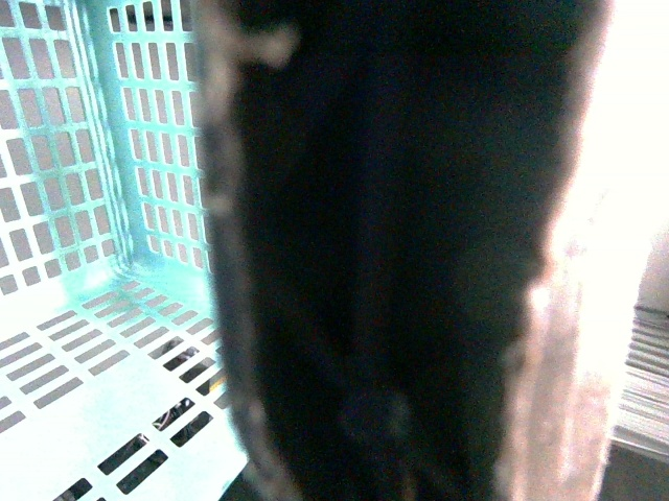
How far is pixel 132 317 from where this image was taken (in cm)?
33.0

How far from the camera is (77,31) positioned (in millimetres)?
251

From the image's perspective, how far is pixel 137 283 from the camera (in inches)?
12.22

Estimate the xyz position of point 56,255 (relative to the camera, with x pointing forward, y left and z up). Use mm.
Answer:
(274, 184, 1)

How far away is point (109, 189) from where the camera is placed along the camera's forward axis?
0.939 feet

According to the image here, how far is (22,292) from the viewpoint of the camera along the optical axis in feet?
1.03

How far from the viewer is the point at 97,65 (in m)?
0.26

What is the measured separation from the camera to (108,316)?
28.8 cm

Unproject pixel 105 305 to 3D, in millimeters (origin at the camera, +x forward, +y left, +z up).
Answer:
(289, 160, -34)

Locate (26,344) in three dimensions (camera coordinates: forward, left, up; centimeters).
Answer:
(30.4, 22.7, -6.6)

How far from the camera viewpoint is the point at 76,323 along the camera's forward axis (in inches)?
10.18

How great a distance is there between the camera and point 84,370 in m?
0.22
